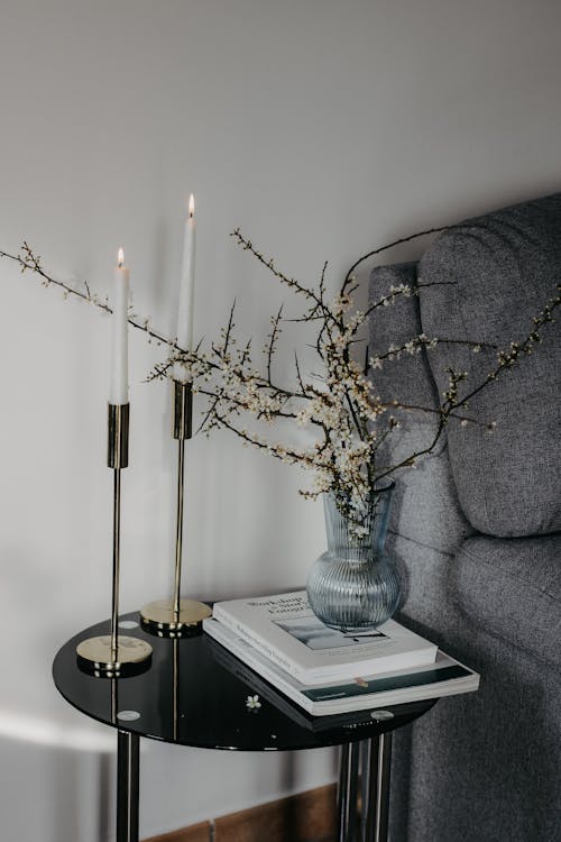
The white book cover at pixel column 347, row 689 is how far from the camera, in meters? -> about 1.52 meters
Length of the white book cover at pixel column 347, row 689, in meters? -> about 0.28 meters
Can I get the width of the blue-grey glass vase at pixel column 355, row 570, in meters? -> about 0.10 meters
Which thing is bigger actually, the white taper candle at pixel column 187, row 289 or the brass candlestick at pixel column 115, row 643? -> the brass candlestick
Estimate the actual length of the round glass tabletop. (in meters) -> about 0.40 meters
